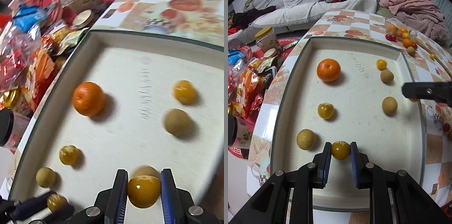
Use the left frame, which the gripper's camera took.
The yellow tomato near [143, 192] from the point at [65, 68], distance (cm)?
19.6 centimeters
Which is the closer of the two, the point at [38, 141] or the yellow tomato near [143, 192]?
the yellow tomato near [143, 192]
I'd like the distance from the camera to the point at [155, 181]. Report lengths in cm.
10.9 centimeters
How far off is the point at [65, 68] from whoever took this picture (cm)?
24.7 centimeters
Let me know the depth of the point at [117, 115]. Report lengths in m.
0.213 meters
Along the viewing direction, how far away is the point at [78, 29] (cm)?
57.9 centimeters
